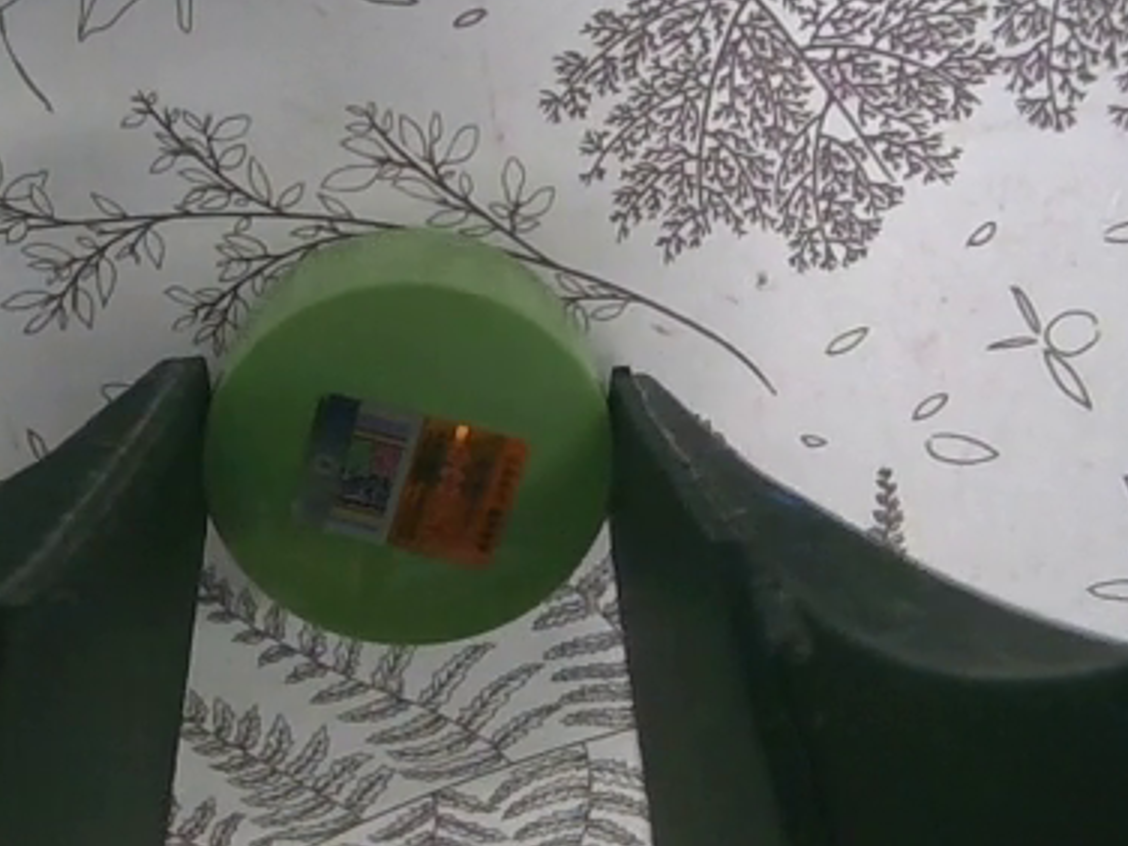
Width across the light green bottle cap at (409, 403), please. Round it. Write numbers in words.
five centimetres
